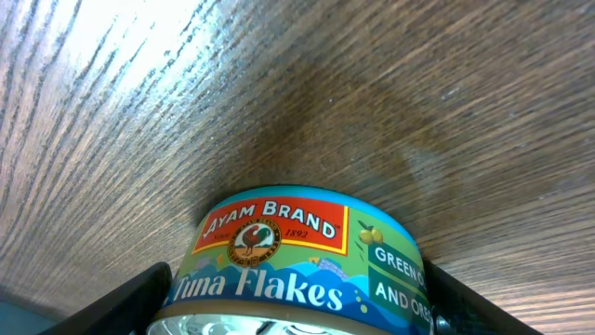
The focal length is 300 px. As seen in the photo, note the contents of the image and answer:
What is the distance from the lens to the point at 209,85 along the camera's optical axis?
6.3 cm

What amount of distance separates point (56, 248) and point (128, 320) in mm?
94

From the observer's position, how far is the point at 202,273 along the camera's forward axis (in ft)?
0.223

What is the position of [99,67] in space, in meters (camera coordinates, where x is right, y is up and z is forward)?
(-0.042, 0.021, 0.064)

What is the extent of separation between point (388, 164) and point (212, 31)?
0.046 m

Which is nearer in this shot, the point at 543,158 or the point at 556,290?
the point at 543,158

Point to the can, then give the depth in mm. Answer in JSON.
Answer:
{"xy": [297, 273], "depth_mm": 61}

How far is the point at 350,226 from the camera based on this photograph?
7.0 centimetres

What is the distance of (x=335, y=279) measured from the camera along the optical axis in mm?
61

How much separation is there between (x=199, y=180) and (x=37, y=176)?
0.191 ft

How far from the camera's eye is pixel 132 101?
0.069 metres

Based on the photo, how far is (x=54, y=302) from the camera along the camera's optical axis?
0.632 ft

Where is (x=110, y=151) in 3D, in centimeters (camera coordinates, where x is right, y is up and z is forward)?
(-5.1, 0.4, 8.2)

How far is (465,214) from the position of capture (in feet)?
0.246

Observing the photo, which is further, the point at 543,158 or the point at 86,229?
the point at 86,229

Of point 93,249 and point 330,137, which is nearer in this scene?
point 330,137

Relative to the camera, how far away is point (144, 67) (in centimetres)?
6.2
